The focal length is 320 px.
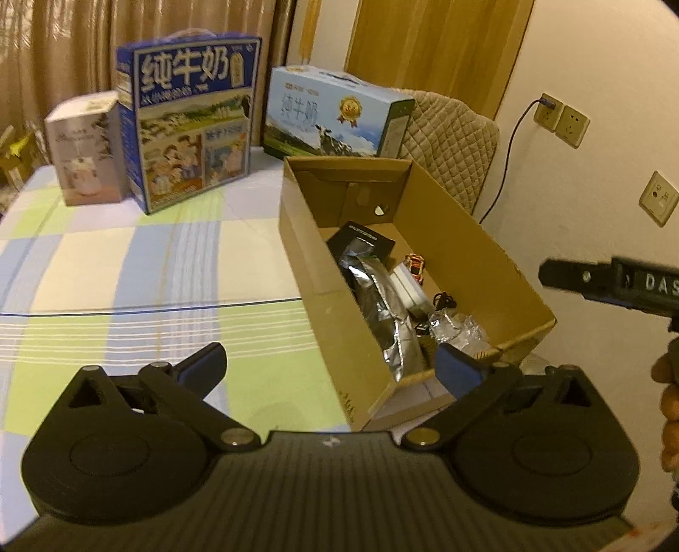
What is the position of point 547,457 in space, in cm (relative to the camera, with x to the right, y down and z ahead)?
(4.4, 3.8, 4.4)

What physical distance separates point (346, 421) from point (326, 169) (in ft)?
1.10

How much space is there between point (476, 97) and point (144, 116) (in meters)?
0.84

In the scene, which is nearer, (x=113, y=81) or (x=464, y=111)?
(x=464, y=111)

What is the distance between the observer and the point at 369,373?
0.24 m

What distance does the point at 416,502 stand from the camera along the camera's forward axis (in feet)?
0.14

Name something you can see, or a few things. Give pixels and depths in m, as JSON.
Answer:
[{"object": "small white box", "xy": [84, 153], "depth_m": 0.390}, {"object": "black carton", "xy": [361, 240], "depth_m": 0.448}, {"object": "dark blue milk carton", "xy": [191, 126], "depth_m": 0.439}, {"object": "open cardboard box", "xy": [466, 237], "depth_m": 0.402}, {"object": "silver foil bag", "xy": [389, 314], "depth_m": 0.317}, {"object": "checked tablecloth", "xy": [127, 264], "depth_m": 0.395}]

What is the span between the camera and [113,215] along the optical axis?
45.8cm

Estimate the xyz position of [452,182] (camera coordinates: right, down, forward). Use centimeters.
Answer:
(36.0, -25.6, 86.4)

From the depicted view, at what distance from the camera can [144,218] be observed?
0.47 meters

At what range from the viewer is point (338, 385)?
31.9cm

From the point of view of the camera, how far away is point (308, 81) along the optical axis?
53.9 centimetres

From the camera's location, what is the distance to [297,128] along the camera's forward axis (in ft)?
2.01

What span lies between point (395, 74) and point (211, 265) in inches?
24.36

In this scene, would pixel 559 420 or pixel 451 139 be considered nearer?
pixel 559 420

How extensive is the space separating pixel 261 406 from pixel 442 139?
77.6 cm

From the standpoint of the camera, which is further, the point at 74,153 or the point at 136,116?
the point at 74,153

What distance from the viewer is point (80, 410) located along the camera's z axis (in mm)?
54
